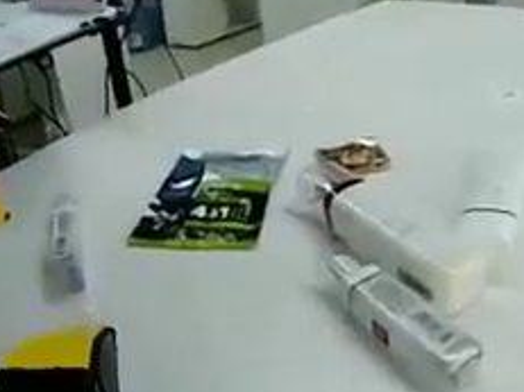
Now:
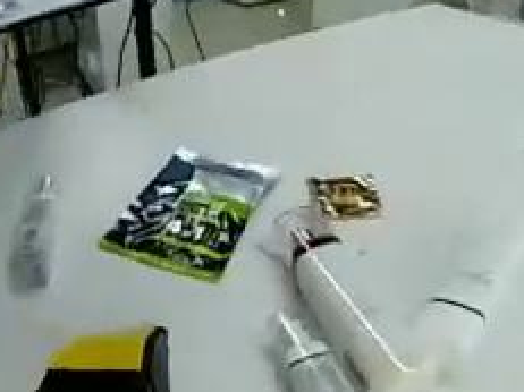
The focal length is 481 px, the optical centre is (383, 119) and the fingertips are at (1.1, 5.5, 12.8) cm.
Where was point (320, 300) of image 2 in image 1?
[360, 233]
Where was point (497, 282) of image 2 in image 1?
[512, 197]
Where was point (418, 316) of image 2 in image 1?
[457, 222]
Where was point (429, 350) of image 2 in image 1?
[476, 249]
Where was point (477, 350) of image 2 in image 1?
[518, 242]
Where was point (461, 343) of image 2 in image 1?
[504, 237]
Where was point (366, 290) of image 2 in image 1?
[400, 214]
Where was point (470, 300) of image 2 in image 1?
[500, 205]
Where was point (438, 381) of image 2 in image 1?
[490, 282]
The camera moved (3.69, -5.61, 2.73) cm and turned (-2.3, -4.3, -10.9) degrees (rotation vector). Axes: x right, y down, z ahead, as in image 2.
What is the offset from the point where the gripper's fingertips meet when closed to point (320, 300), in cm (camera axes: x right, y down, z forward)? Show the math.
In image 1: (360, 233)
Lens distortion: too large to triangulate
Depth by eye ≈ 29.4 cm
Right of the camera ≈ -4.1 cm
Down from the camera ≈ 11.7 cm
From the fingertips = (right, down, depth) - fingertips = (-4.1, 11.7, 29.4) - (1.1, 5.5, 12.8) = (-5.2, 6.2, 16.6) cm
Between the fingers? no
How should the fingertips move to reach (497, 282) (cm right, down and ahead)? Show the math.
In image 1: (512, 197)
Lens distortion: too large to triangulate
Depth by eye ≈ 33.0 cm
Right of the camera ≈ 8.3 cm
Down from the camera ≈ 11.9 cm
From the fingertips = (right, down, depth) - fingertips = (8.3, 11.9, 33.0) - (1.1, 5.5, 12.8) = (7.2, 6.4, 20.2) cm
Between the fingers? no
